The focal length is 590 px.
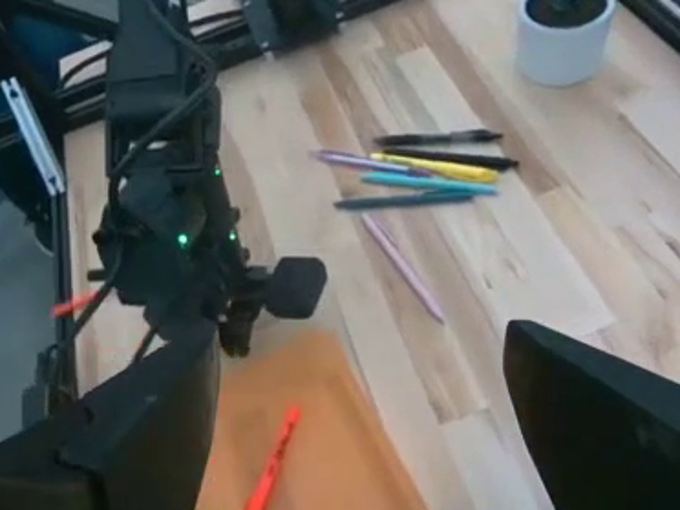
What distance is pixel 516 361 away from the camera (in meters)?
0.104

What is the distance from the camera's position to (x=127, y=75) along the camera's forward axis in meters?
0.409

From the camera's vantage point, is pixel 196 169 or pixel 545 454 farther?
pixel 196 169

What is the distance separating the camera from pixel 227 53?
2.623ft

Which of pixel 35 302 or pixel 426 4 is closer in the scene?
pixel 426 4

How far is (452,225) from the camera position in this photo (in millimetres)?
604

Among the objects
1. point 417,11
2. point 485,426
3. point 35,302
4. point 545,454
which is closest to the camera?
point 545,454

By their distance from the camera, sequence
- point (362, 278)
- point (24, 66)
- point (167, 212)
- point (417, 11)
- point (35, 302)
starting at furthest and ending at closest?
point (35, 302), point (417, 11), point (24, 66), point (362, 278), point (167, 212)

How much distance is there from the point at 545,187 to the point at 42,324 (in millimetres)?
1512

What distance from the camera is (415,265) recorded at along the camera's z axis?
23.13 inches

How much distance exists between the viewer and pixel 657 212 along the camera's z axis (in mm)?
570

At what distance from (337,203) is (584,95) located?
297 mm

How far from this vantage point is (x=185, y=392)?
0.084 m

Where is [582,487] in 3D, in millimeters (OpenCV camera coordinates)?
(33, 32, 84)

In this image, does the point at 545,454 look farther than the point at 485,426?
No

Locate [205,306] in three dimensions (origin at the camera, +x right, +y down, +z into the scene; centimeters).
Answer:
(-10.3, 3.9, 45.1)

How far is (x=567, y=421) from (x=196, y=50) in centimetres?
38.8

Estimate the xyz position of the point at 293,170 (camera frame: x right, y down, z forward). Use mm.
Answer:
(-55, -97, 683)

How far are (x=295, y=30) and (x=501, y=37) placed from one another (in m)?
0.267

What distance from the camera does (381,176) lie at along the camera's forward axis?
652mm

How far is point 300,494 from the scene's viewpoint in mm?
491

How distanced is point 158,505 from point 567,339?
6.7 cm

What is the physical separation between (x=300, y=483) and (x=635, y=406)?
0.462 m
